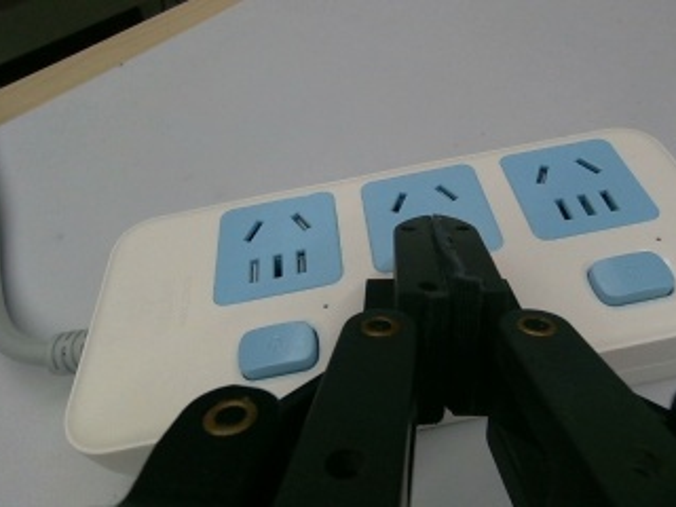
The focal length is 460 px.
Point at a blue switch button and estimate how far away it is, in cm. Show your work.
Location: (630, 279)
Opposite edges: (592, 286), (670, 270)
Size in pixels = sqrt((670 - 592)^2 + (286 - 270)^2) = 80 px
Actual size ≈ 1.9 cm
Distance from the camera = focal length * actual size / size in pixels = 460 * 1.9 / 80 = 10.9 cm
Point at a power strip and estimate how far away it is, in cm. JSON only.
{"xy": [233, 292], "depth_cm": 11.9}
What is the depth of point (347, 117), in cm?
20.8
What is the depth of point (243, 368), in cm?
10.4
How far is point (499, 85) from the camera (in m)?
0.210
